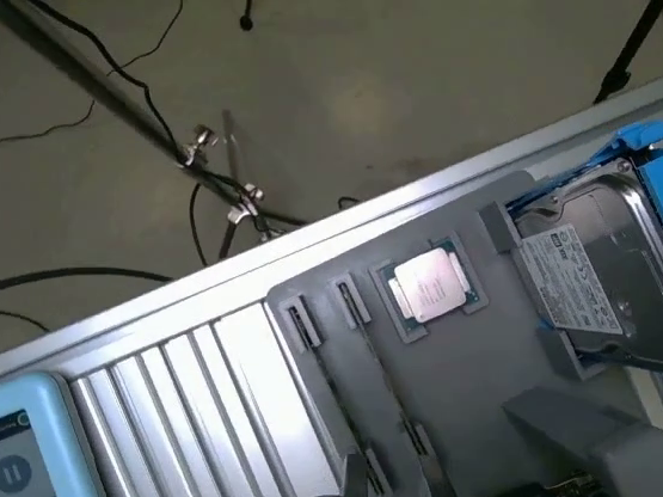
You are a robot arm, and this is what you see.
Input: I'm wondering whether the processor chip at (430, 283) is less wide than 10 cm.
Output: Yes.
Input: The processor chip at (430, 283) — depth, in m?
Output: 0.316 m.
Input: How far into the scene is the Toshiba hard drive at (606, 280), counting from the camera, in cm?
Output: 22.9 cm.
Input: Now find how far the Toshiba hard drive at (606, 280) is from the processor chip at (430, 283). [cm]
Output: 11.3 cm.
